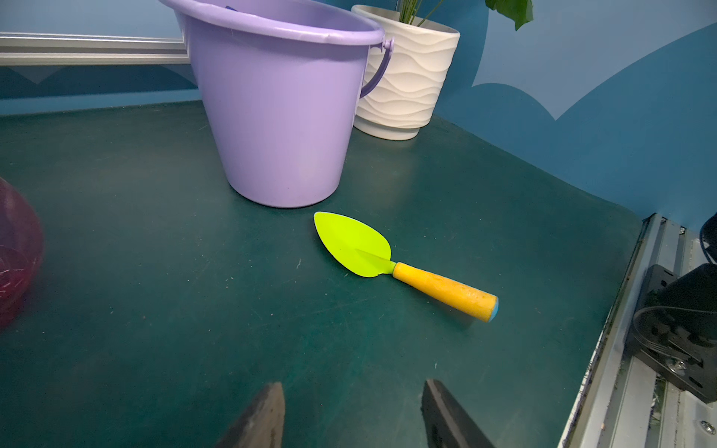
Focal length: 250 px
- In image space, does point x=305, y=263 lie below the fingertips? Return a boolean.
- False.
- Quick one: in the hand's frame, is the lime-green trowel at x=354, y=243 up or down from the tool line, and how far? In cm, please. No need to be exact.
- It's 4 centimeters down in the gripper's frame.
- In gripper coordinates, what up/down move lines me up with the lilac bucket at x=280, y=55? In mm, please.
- It's 119 millimeters up.
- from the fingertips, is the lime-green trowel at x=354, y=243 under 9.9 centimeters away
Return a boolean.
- false
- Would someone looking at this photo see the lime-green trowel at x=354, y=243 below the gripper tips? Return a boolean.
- False.
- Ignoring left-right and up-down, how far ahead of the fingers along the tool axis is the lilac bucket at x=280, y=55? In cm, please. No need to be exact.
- Estimated 17 centimeters.
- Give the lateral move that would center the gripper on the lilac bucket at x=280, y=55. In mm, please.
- 58 millimeters left, roughly.
